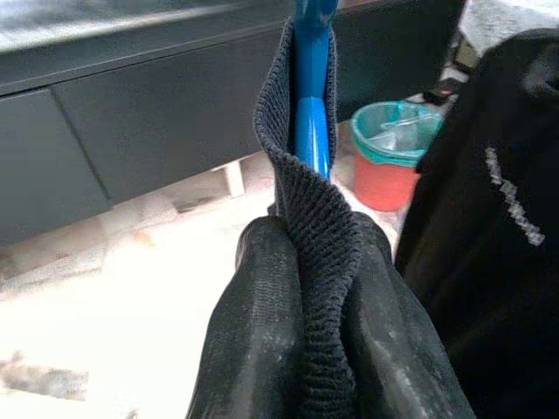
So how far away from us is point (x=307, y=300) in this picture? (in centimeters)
About 6.5 centimetres

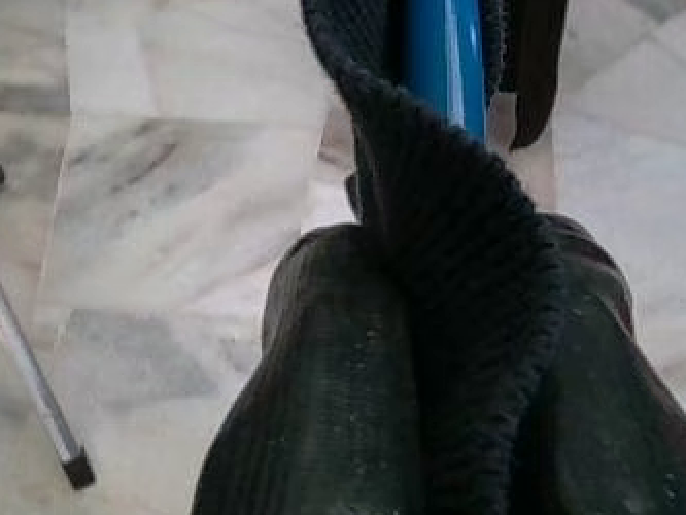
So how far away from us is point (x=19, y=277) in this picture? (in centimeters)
About 95.1 centimetres

